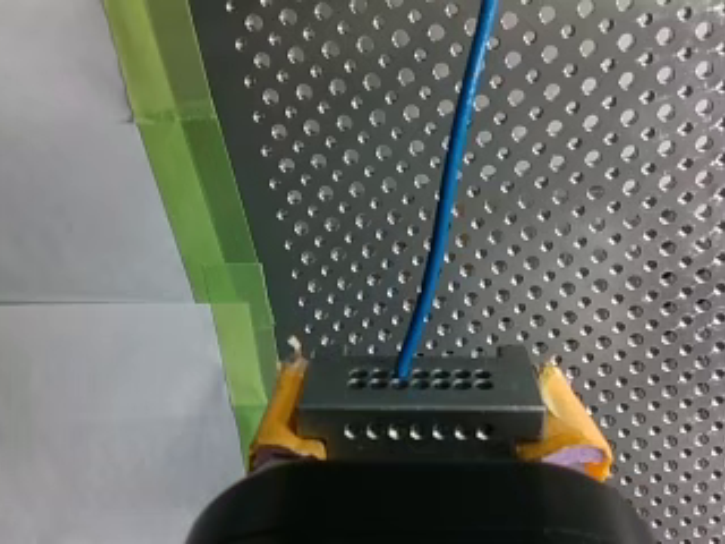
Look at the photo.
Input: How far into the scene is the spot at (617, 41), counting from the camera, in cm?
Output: 36.2
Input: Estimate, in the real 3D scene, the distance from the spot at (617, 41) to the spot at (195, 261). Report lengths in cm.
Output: 28.6
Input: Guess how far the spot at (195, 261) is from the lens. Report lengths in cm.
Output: 45.3
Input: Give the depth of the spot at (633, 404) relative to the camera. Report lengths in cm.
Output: 44.2
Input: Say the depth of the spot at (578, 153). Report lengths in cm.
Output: 38.7
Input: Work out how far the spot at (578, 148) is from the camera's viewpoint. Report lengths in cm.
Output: 38.6
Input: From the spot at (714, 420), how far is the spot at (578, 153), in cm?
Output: 20.6
